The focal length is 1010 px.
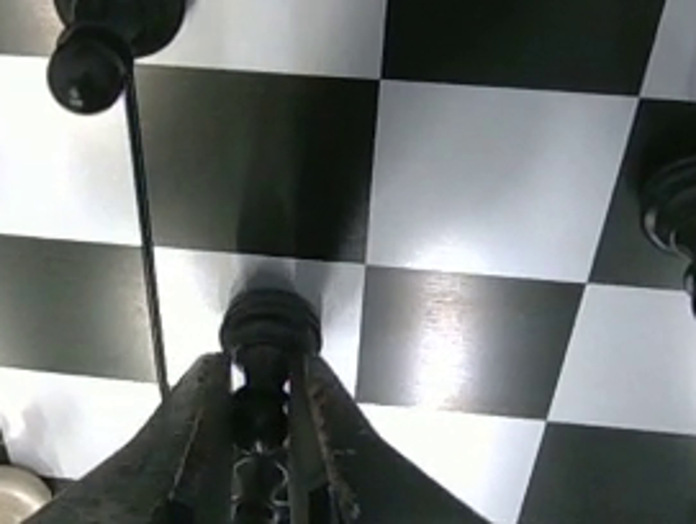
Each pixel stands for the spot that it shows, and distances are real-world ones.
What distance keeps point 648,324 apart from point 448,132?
46mm

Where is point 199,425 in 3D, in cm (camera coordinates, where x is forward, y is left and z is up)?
(11.2, 1.7, -1.8)

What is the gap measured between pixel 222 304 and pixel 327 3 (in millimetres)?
55

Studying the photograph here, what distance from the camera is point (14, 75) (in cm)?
13.0

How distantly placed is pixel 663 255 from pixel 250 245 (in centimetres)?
5.8

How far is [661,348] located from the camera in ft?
0.509

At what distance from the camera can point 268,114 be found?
131mm

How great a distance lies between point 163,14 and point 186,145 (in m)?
0.025

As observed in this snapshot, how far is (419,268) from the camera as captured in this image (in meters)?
0.148

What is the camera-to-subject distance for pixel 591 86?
12.5 centimetres

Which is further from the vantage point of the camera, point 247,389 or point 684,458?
point 684,458

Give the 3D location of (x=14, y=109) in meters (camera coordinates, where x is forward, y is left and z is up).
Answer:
(0.133, 0.045, 0.021)

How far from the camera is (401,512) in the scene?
0.290 feet

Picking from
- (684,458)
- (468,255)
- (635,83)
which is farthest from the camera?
(684,458)

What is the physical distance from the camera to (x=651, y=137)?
130 mm

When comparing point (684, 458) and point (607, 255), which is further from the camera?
point (684, 458)

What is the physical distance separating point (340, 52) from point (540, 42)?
0.079ft

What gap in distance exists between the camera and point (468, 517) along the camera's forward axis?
8.9cm

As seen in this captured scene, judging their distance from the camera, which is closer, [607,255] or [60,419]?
[607,255]

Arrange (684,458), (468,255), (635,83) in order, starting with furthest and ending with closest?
1. (684,458)
2. (468,255)
3. (635,83)

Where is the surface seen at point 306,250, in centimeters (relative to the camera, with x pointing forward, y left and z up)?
(14.7, 0.6, 0.2)

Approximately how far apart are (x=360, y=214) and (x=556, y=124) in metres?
0.029

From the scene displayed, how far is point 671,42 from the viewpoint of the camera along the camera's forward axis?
0.120 metres
